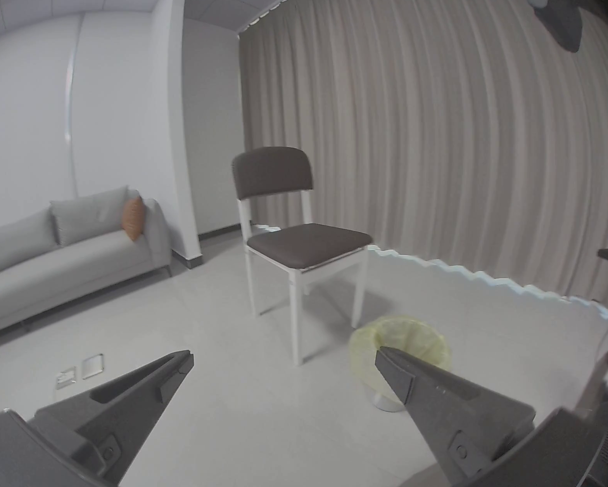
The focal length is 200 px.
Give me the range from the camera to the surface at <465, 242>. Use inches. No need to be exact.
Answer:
52 in
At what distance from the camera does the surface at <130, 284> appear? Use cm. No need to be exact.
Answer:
126 cm
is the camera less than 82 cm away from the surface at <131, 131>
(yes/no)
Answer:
no
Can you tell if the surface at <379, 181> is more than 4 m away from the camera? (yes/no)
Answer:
no
